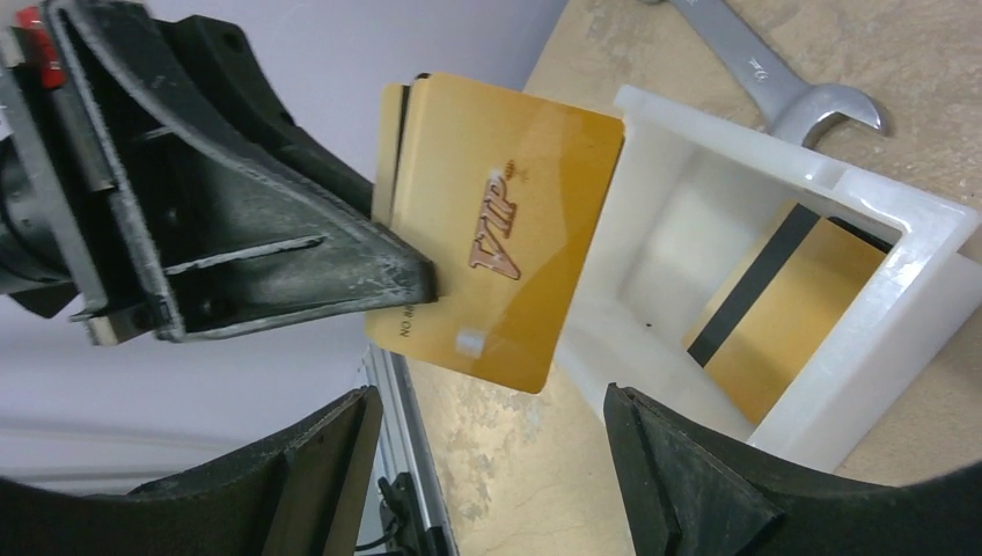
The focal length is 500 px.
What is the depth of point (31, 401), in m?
0.581
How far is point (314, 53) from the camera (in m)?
0.421
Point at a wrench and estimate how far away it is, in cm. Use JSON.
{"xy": [803, 107], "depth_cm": 22.4}
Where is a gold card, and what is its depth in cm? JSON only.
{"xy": [510, 153], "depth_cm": 13.5}
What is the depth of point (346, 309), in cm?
15.1
